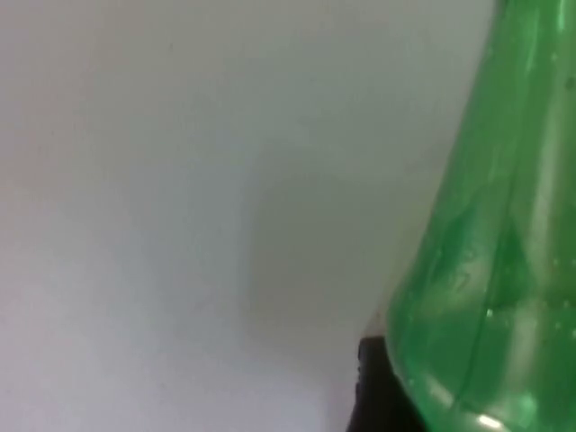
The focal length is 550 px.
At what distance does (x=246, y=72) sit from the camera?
10.8 centimetres

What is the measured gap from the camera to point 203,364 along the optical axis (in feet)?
0.406

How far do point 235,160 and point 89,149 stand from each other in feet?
0.094

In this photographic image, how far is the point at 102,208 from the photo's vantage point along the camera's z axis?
0.113m

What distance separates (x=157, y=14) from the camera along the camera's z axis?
0.104m

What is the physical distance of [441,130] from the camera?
11.3 cm

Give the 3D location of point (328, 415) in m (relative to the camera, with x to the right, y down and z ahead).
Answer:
(0.009, 0.044, 0.129)

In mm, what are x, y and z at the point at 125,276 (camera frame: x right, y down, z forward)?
(-35, 11, 117)

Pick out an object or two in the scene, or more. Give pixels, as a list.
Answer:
- green bottle (504, 270)

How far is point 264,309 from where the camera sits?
0.121 m

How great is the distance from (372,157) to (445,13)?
0.030 m

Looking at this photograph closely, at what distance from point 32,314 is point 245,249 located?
4.7cm

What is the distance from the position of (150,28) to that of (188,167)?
0.089 ft

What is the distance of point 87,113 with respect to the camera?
108 millimetres

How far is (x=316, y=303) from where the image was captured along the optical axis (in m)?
0.121
